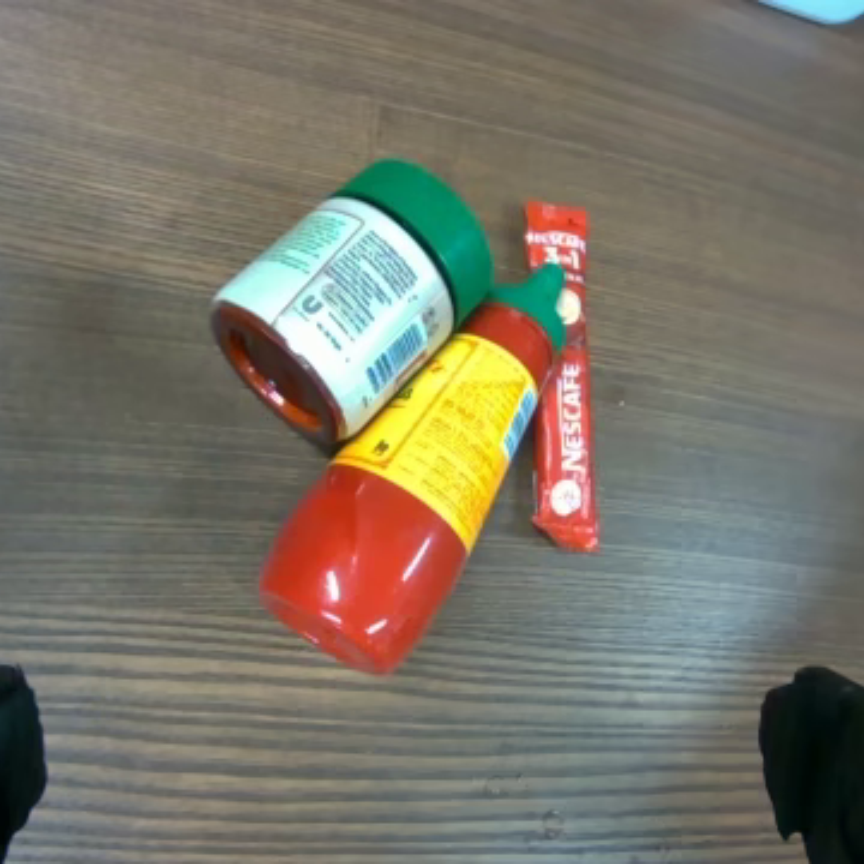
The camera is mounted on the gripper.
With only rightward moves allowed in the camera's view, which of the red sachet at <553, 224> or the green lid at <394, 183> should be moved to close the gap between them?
The green lid.
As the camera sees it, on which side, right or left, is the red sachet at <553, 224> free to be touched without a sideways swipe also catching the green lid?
Right.
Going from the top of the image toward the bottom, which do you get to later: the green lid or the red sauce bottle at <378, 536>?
The red sauce bottle.
